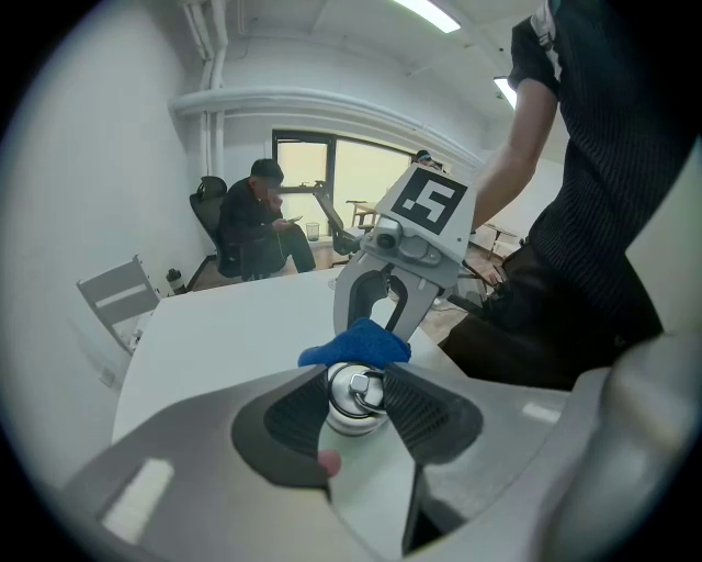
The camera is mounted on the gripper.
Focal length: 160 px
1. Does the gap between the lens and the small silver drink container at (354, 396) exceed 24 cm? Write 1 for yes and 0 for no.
0
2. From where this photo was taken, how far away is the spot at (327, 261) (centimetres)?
approximately 212.4 cm
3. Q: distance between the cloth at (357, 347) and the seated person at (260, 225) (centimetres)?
approximately 111.5 cm
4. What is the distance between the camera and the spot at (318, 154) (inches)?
approximately 79.2 in
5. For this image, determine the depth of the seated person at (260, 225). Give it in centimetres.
approximately 95.6 cm
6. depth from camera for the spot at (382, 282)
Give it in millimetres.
approximately 173 mm
